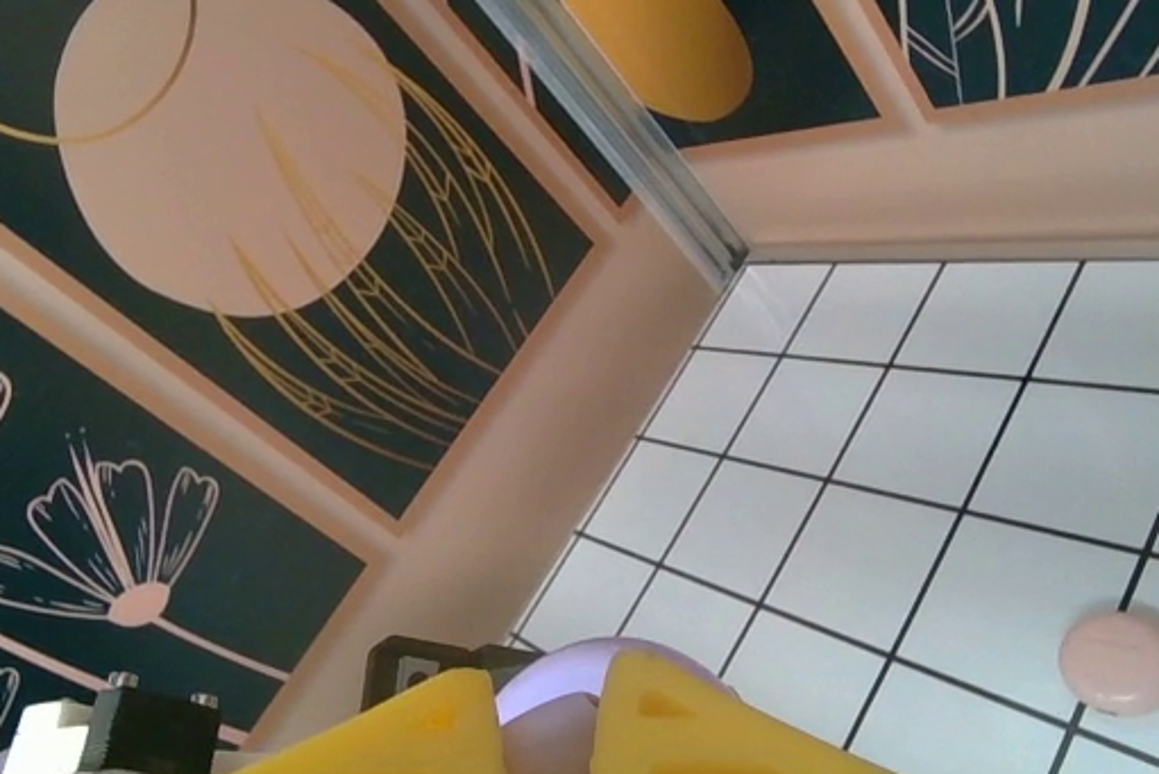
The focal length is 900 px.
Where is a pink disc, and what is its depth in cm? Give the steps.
Location: (1123, 661)
Edges: (1121, 611), (1121, 716)
Size in pixels = 716 - 611 = 105 px
Actual size ~ 4.9 cm
Distance from the camera = focal length * actual size / size in pixels = 900 * 4.9 / 105 = 42.0 cm
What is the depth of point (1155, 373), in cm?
51.2
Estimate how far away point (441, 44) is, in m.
0.73
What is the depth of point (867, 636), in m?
0.53
